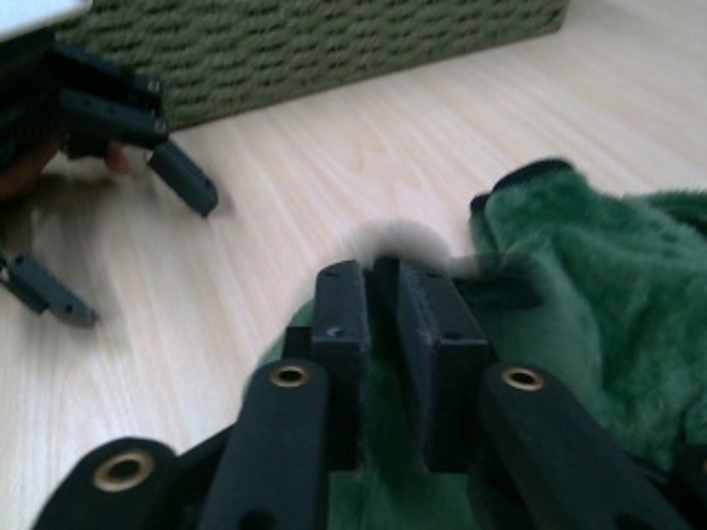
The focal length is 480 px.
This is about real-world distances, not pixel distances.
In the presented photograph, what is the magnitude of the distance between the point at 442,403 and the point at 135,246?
22.0cm

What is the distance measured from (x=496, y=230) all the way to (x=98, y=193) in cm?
22.5

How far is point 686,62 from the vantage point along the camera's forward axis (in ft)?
1.132

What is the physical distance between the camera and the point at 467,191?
0.265 m

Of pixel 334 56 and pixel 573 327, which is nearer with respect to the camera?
pixel 573 327

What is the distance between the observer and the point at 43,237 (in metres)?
0.256

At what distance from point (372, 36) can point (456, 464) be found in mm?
309

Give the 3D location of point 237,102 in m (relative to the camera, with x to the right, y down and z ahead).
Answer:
(-0.077, -0.108, 0.314)

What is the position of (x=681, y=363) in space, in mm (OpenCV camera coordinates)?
(101, 30, 153)

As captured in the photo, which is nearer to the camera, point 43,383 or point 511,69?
point 43,383

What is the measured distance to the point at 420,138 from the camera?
0.979ft

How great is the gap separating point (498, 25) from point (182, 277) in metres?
0.292

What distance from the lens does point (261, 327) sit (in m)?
0.213

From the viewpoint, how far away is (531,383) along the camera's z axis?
0.069m

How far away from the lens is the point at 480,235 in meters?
0.228

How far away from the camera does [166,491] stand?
0.052 metres

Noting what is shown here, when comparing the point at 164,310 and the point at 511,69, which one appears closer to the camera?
the point at 164,310
